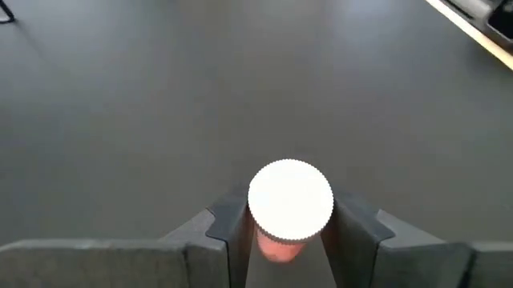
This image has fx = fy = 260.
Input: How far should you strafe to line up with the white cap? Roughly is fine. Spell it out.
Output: One millimetre to the right.
